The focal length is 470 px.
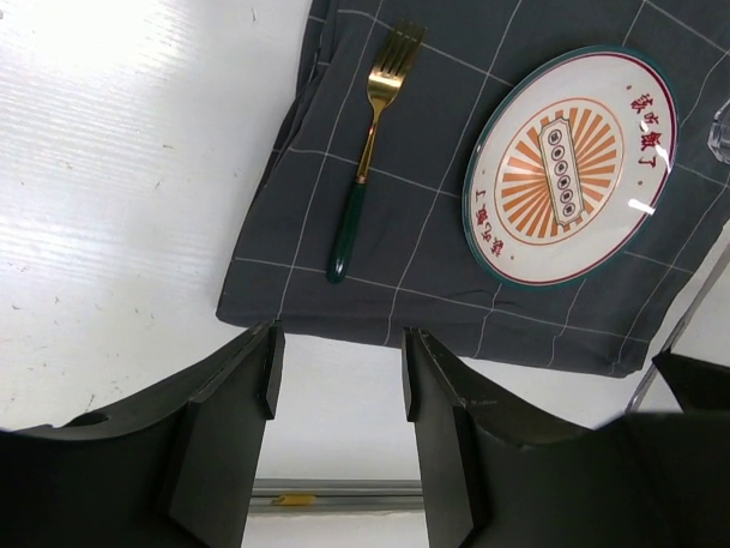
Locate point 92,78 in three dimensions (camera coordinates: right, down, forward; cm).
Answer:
(-15.9, -11.4, 27.3)

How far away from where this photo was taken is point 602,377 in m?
0.55

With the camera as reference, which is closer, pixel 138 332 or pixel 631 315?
pixel 138 332

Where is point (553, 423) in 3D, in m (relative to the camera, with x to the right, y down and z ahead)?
(0.029, 0.023, 0.073)

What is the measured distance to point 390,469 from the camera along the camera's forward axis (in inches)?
20.27

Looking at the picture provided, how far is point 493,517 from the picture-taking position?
2.44 inches

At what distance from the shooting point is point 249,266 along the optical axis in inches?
13.41

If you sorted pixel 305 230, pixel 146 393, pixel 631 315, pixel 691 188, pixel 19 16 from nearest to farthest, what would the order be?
pixel 146 393, pixel 19 16, pixel 305 230, pixel 691 188, pixel 631 315

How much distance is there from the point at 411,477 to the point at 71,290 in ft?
1.31

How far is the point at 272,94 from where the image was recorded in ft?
1.00

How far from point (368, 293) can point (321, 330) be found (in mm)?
49

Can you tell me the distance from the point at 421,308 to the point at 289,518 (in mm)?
273

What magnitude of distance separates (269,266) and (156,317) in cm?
9.5

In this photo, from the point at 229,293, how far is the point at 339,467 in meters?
0.25

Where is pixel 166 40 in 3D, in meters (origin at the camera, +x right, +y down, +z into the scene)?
(-0.117, -0.138, 0.275)

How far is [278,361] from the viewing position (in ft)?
0.51

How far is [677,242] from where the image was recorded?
1.568 feet

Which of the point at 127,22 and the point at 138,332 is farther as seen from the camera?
the point at 138,332

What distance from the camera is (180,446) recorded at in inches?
2.97

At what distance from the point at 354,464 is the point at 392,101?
0.36 meters

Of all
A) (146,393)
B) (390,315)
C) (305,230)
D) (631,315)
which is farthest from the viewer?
(631,315)

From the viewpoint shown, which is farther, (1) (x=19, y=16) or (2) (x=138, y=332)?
(2) (x=138, y=332)

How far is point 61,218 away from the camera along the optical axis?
301 mm
